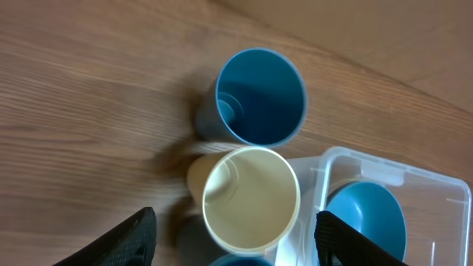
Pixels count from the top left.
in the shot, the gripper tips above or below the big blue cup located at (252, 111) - Below.
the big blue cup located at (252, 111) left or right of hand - Right.
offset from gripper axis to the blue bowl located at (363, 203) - 8.2 inches right; 8.0 inches down.
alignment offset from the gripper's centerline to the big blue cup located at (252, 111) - 0.8 inches right; 1.9 inches down.
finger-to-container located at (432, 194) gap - 17.2 inches.
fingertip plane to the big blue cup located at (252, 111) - 9.6 inches.
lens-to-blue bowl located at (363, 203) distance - 15.5 inches.
